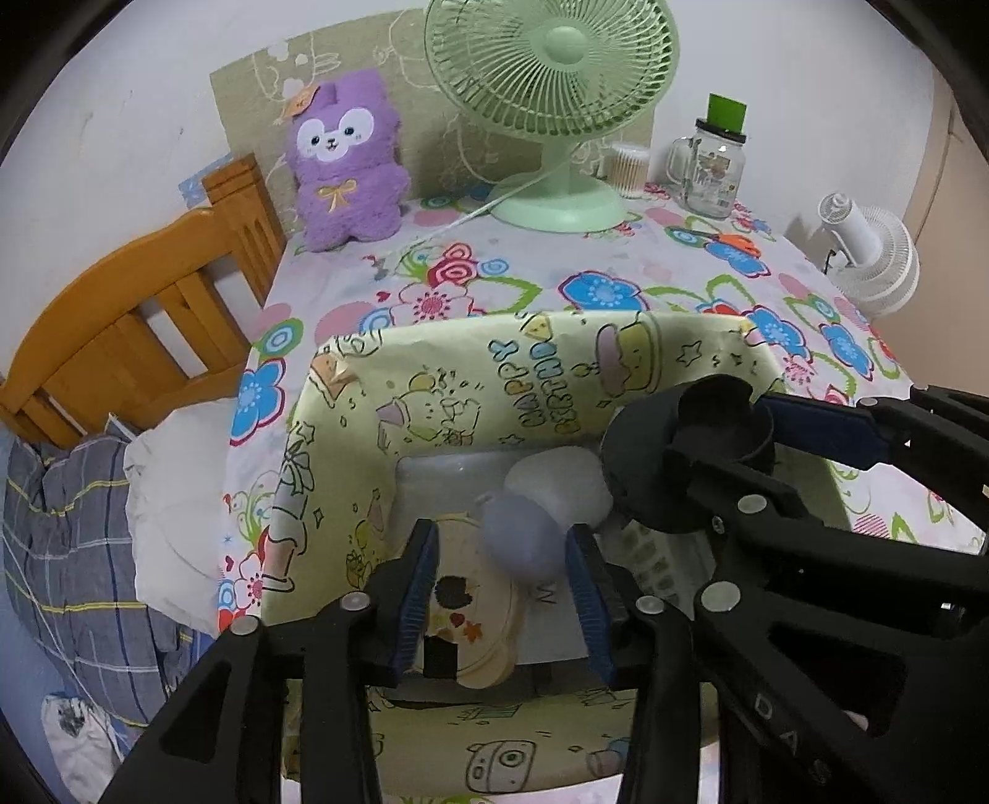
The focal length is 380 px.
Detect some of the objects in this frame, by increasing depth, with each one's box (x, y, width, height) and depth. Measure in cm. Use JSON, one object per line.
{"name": "beige wooden board", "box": [425, 516, 99, 172], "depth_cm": 14.2}
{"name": "white ball", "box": [504, 446, 109, 83], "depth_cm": 14.9}
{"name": "purple plush toy", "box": [286, 69, 124, 182], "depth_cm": 29.0}
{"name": "glass mason jar", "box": [666, 119, 81, 101], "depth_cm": 34.9}
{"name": "cotton swab container", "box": [605, 142, 45, 57], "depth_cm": 39.2}

